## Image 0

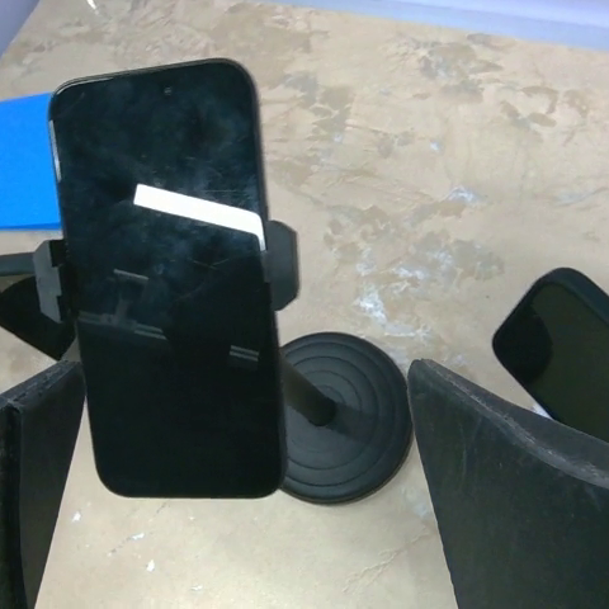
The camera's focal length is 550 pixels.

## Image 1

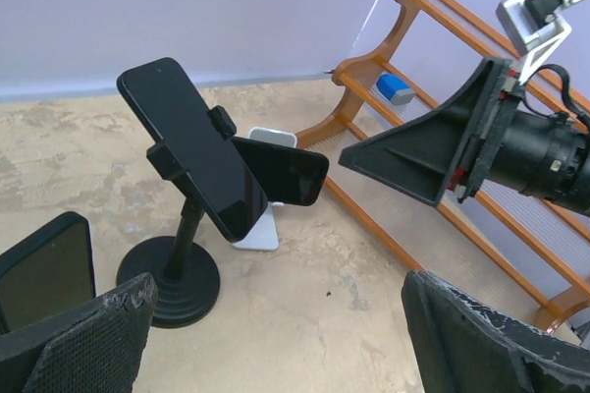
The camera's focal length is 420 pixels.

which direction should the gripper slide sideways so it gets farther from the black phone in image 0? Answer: Left
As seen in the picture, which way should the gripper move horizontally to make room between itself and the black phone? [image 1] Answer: Right
